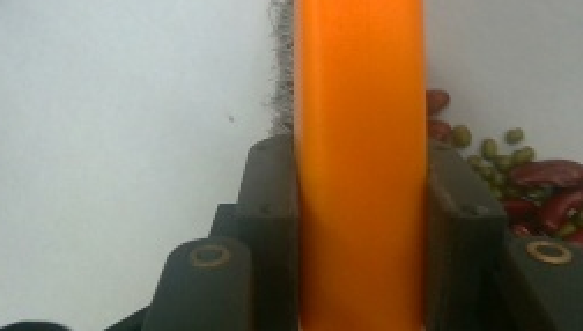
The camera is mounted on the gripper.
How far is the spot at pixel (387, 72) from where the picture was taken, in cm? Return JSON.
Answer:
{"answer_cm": 7.4}
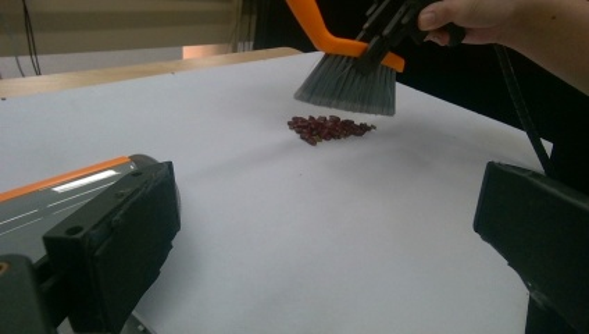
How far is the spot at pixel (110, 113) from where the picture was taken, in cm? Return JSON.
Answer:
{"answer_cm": 33.3}
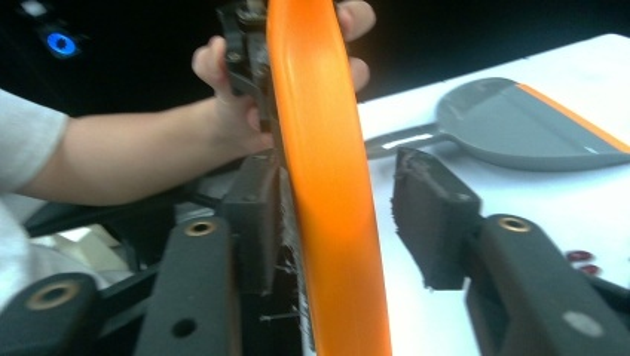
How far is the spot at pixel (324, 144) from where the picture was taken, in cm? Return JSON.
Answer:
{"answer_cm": 8.4}
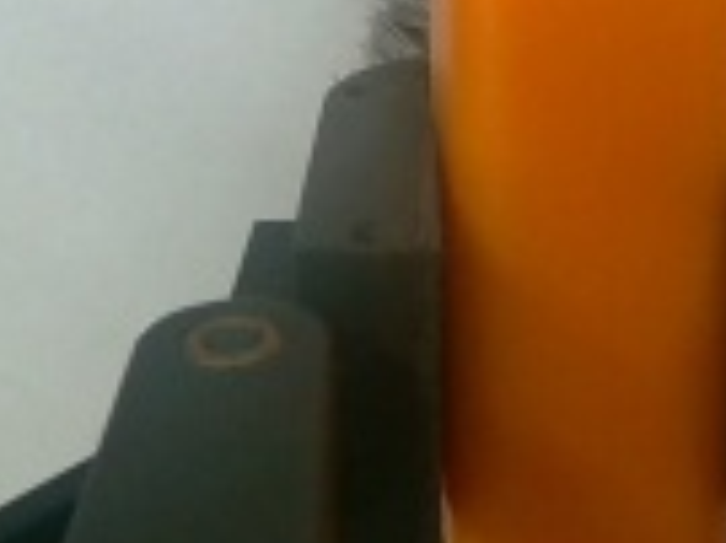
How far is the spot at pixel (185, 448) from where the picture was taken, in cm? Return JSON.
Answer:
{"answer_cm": 6.5}
